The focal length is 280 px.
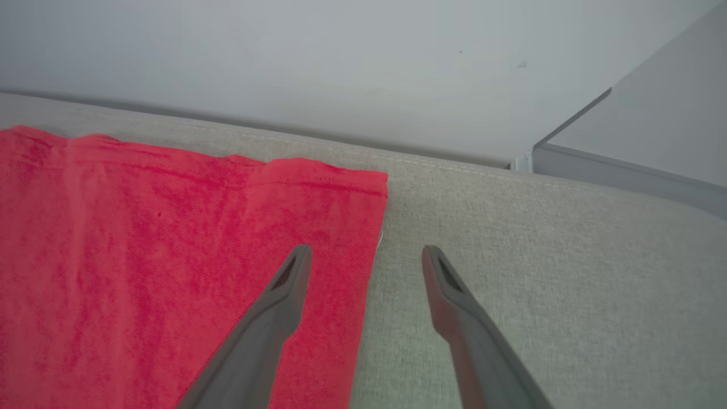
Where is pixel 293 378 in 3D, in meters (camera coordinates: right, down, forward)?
(-0.041, 0.105, 0.168)

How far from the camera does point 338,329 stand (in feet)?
0.580

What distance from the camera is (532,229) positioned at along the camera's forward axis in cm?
21.3

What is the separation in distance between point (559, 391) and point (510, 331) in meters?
0.049

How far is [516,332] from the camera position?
0.187m

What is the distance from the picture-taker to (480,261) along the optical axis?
7.84 inches

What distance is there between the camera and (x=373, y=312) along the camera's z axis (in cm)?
18.0

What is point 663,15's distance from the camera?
200 mm

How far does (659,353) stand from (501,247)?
0.486ft

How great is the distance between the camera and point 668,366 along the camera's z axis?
0.198m

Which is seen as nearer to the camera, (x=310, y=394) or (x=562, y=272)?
(x=310, y=394)

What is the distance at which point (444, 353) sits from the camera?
6.93 inches

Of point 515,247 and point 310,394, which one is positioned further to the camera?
point 515,247

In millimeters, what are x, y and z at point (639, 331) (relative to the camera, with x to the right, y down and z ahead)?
(209, 96, 203)

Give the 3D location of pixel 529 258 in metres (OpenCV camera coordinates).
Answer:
(0.123, 0.040, 0.206)

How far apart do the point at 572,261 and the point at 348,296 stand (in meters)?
0.172

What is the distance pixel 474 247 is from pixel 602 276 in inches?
4.26

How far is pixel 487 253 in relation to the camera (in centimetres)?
20.2

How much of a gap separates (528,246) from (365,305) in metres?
0.129
